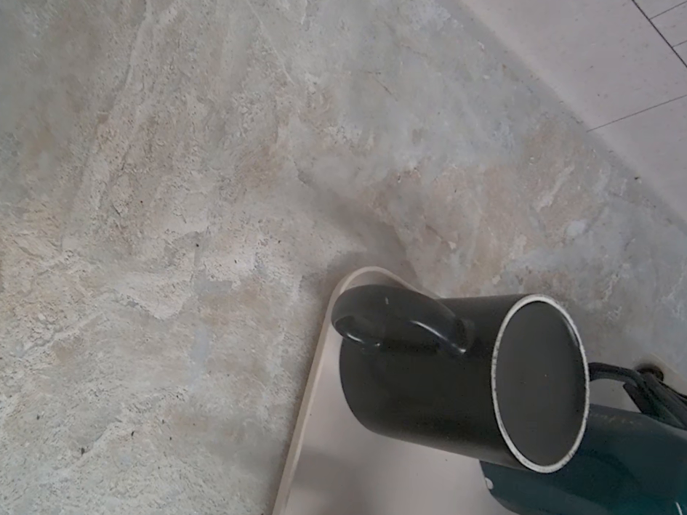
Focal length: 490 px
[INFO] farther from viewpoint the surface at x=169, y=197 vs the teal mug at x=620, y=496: teal mug at x=620, y=496
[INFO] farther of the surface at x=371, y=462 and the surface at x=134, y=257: surface at x=371, y=462
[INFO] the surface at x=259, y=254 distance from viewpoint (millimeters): 287
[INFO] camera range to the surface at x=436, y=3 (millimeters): 429
